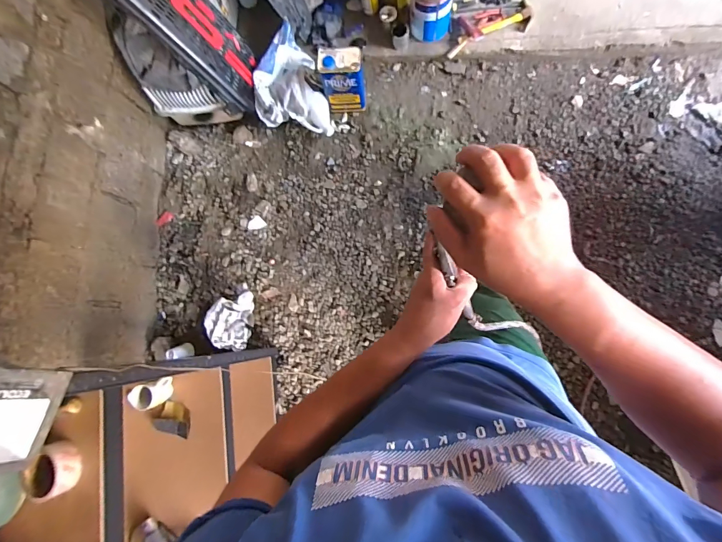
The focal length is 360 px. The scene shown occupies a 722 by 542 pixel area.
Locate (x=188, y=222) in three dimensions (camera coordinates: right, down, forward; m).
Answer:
(-0.794, -0.223, 1.661)

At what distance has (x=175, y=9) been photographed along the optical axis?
48.86 inches

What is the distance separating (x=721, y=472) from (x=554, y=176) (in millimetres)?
1407

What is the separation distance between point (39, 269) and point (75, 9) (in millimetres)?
875

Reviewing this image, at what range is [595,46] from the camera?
1462 millimetres

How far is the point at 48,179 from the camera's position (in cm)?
117.0

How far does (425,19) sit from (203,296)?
4.938 feet

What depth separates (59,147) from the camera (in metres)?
1.193

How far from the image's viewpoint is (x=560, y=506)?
0.741 feet

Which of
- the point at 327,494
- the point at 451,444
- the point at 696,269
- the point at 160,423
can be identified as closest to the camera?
the point at 327,494

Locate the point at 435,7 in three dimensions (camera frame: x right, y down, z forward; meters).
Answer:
(0.284, -1.005, 1.370)

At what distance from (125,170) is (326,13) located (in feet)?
3.639

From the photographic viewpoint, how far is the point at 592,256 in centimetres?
142.8

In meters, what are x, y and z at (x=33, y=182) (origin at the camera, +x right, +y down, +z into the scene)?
(-1.027, -0.279, 1.128)

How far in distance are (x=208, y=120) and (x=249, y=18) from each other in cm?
51.7

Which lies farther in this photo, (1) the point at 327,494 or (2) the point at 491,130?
(2) the point at 491,130

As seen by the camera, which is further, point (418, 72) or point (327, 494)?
point (418, 72)

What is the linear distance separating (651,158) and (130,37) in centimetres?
206.9

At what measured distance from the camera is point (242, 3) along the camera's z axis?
64.87 inches

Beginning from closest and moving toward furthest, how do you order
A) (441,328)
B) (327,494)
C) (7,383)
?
(327,494), (441,328), (7,383)

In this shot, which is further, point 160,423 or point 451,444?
point 160,423

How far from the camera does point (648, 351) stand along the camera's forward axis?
0.292 meters

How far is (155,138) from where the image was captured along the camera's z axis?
5.298 ft
